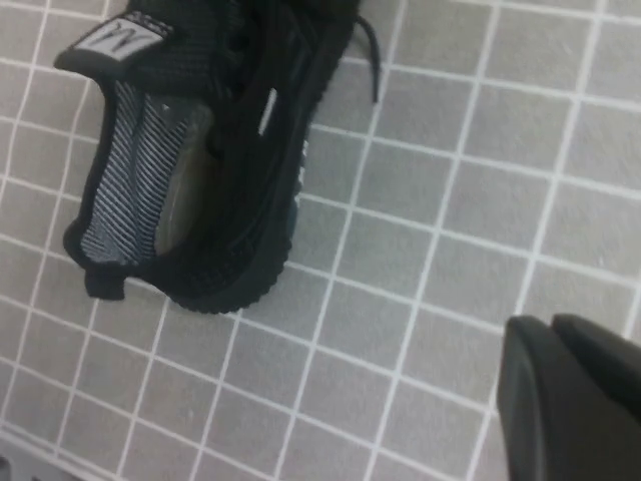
Q1. What is the range offset of the spot at pixel 239,245 behind the spot at pixel 577,327?
A) 2.6 in B) 4.5 in C) 7.8 in D) 13.6 in
A1. C

Q2. Please estimate how far the spot at pixel 545,219 lies from the spot at pixel 549,38.
A) 2.3 in B) 5.3 in C) 3.5 in D) 1.6 in
A2. C

Q3. How far does the camera sit from the spot at pixel 378,163?
A) 69.8 in B) 12.8 in C) 22.5 in D) 39.7 in
A3. B

Q4. Quick sanity check: the spot at pixel 408,379 more than 7 in out from the camera?
A) Yes B) No
A4. A

Q5. For this image, determine the depth of the spot at pixel 436,113.
A) 26.2 in B) 5.9 in C) 2.8 in D) 12.5 in
A5. D

Q6. From where this photo was taken, how far away is the spot at pixel 545,219?
A) 103.4 in B) 24.1 in C) 11.6 in D) 49.9 in
A6. C

Q7. please estimate depth for the spot at pixel 549,38
A) 3.9 in B) 11.8 in C) 6.8 in D) 20.6 in
A7. B

Q8. How far from the spot at pixel 436,113 is the spot at pixel 577,327?
A) 4.6 in B) 8.9 in
A8. B

